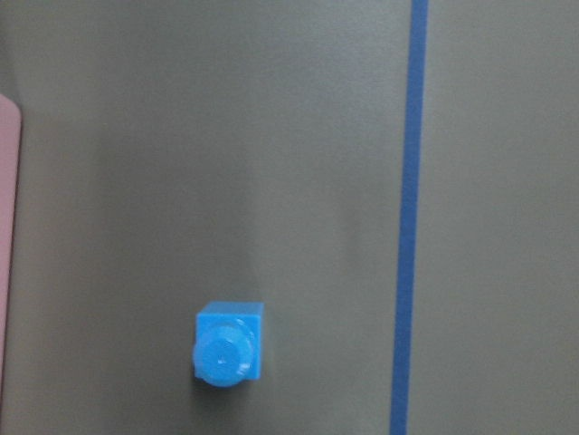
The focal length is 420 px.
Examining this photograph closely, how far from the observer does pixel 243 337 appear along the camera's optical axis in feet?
0.62

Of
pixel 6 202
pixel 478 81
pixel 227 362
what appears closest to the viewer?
pixel 227 362

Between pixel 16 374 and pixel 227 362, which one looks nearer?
pixel 227 362

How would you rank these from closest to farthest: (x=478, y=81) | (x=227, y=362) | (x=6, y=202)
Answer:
(x=227, y=362)
(x=6, y=202)
(x=478, y=81)

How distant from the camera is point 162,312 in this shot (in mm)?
241

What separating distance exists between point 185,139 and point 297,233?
0.283 feet

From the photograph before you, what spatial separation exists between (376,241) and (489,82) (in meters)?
0.12

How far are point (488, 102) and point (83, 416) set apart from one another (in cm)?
29.8

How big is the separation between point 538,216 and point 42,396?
30.7 centimetres

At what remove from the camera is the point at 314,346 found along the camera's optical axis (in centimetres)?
24.2

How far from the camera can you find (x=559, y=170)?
249 mm

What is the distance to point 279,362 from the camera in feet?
0.79

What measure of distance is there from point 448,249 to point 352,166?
7.5 centimetres

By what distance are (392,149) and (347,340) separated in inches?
4.51

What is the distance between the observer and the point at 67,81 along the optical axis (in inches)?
9.70

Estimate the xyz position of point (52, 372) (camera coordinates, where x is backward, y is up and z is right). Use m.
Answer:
(-0.238, -0.089, -0.136)

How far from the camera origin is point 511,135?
9.84 inches

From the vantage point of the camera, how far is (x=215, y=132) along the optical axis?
0.810 ft

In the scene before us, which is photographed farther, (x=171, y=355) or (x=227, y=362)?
(x=171, y=355)

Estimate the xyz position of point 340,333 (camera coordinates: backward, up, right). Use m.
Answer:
(-0.243, -0.068, 0.029)

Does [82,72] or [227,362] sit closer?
[227,362]

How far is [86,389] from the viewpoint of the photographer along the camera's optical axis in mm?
238

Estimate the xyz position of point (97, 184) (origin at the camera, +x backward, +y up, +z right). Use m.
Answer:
(-0.244, 0.018, -0.113)
